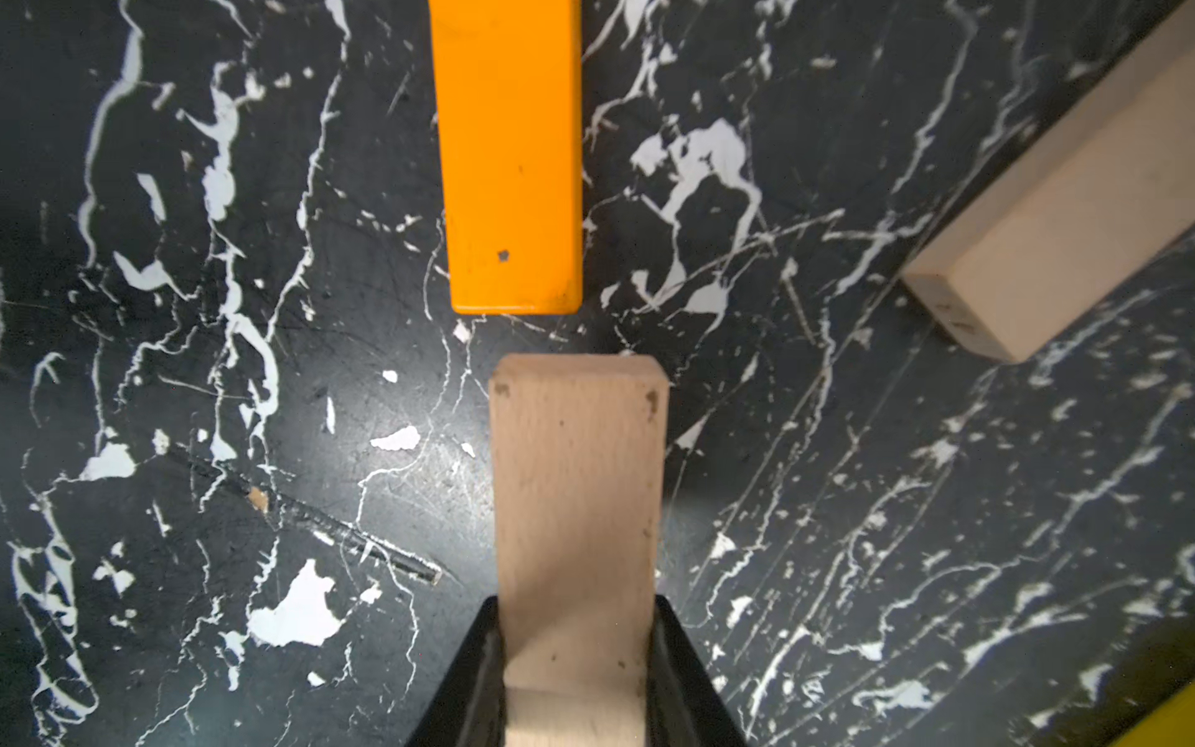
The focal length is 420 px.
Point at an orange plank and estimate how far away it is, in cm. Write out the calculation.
Pixel: (508, 162)
Edges: (441, 157), (582, 156)
Apparent span = √((582 − 441)² + (157 − 156)²) = 141 px
Physical span ≈ 2.9 cm
Distance = focal length × physical span ÷ apparent span = 420 × 2.9 ÷ 141 = 8.6 cm
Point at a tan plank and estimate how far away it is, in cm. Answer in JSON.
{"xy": [575, 485], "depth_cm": 6.8}
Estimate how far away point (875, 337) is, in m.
0.100
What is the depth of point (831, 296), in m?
0.099
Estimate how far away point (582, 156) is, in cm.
9.7
